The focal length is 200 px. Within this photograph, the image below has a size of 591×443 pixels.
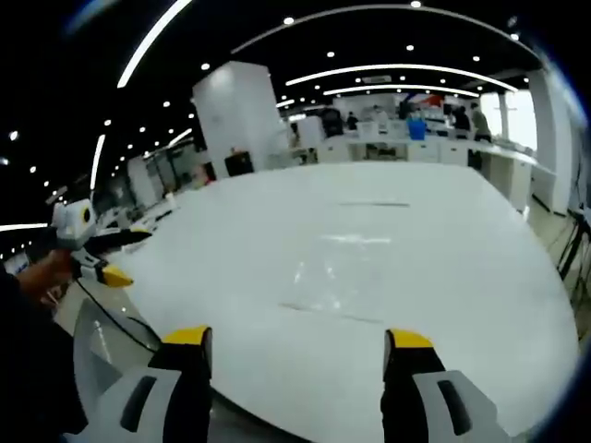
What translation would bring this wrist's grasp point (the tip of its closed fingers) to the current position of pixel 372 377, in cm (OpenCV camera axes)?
(7.9, 11.4, 4.6)

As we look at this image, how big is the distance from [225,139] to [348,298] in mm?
2913

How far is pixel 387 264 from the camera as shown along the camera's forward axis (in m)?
0.332

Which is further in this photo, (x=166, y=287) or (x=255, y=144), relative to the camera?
(x=255, y=144)

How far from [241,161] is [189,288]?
2433 mm

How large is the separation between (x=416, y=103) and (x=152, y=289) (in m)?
6.512

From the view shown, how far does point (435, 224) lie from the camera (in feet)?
1.295

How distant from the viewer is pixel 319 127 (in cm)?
224.9

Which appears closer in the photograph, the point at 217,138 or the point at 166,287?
the point at 166,287

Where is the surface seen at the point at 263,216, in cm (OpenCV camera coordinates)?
(-10.7, -6.3, 64.3)

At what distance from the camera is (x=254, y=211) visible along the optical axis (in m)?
0.699

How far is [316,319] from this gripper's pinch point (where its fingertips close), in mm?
161

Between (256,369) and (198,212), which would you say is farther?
(198,212)

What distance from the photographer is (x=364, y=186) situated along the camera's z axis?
27.45 inches

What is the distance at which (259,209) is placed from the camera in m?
0.716

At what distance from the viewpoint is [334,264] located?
0.370m

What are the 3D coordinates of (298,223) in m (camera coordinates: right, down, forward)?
(0.008, -0.032, 0.544)

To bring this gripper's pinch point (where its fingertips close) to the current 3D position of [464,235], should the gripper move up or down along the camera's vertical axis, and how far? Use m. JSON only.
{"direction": "up", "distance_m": 0.054}

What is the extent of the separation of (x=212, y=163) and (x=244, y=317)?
121.67 inches

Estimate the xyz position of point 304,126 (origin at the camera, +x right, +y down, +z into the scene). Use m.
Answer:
(0.105, -1.382, 2.222)

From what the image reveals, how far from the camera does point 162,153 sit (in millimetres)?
4053

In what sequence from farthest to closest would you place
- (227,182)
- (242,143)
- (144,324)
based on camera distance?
1. (242,143)
2. (227,182)
3. (144,324)

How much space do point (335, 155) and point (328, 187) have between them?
5.763 feet

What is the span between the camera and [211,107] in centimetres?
228.9

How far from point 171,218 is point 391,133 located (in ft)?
8.148

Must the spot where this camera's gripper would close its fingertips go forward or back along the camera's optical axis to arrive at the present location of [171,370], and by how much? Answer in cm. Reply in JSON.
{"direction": "back", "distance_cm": 7.3}

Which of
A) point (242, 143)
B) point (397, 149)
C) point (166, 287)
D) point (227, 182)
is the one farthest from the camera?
point (397, 149)
